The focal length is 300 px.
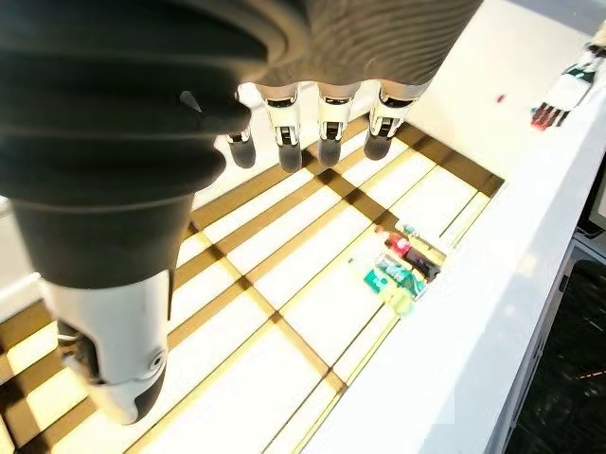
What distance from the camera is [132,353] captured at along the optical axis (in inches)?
4.98

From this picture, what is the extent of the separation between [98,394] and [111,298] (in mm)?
57

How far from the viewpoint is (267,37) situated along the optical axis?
69 millimetres

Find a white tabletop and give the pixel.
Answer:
(492, 323)

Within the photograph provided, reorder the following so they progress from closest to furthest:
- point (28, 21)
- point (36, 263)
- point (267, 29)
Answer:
point (28, 21) → point (267, 29) → point (36, 263)

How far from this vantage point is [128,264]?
10.0cm

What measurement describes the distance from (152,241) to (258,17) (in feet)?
0.21

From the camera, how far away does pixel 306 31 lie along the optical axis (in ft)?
0.24

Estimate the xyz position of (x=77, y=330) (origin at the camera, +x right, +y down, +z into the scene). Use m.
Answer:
(-0.080, 0.034, 0.114)

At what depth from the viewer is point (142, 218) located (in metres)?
0.08

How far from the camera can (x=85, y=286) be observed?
0.10m

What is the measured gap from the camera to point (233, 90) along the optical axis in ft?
0.27

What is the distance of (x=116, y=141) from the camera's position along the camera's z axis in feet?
0.19

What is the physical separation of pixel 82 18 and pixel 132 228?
0.05 meters

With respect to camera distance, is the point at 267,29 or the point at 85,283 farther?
the point at 85,283

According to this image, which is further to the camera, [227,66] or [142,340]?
[142,340]

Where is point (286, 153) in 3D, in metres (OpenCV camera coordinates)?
(-0.001, -0.053, 0.181)
